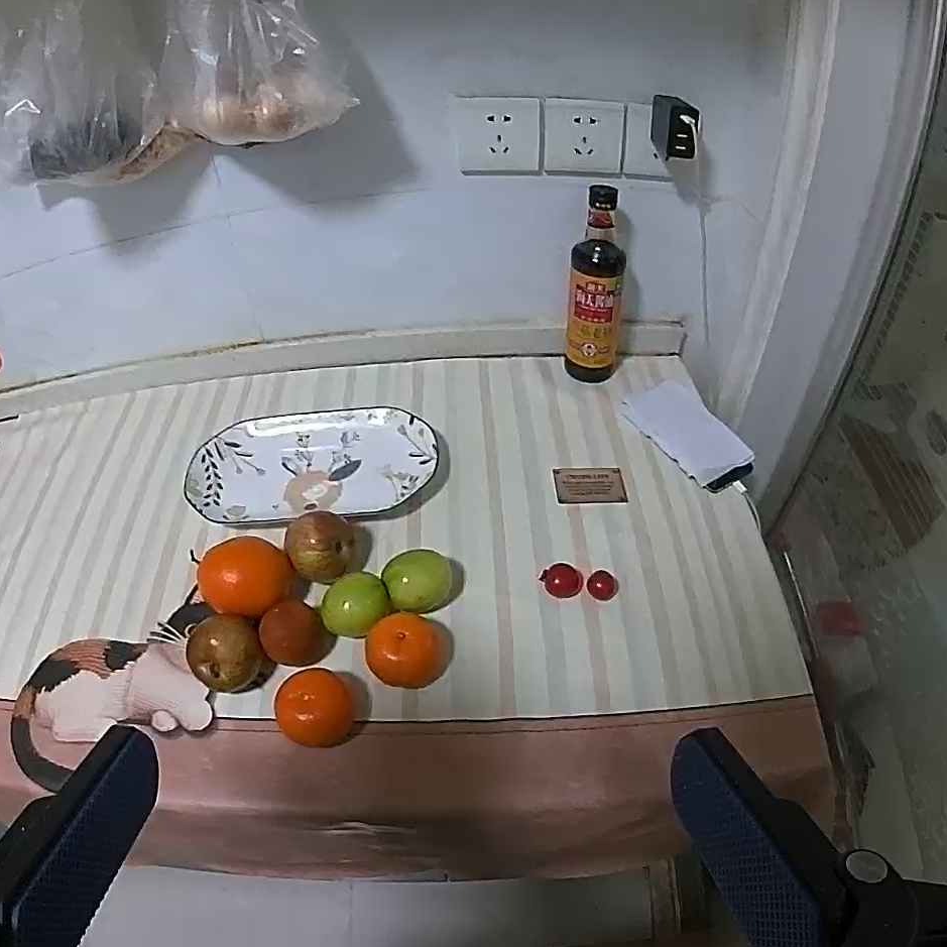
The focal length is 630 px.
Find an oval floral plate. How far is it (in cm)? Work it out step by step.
Pixel: (352, 463)
Edges: (185, 476), (437, 455)
Size in pixels = √((437 − 185)² + (476 − 455)²) = 253 px
Actual size ≈ 27.7 cm
Distance = focal length × actual size / size in pixels = 630 × 27.7 / 253 = 69.0 cm
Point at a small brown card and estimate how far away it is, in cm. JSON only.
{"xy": [576, 485], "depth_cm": 63.0}
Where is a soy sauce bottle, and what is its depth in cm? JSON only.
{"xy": [598, 257], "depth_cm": 59.7}
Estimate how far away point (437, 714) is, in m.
0.500
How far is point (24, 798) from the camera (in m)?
0.492
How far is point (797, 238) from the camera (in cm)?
47.0
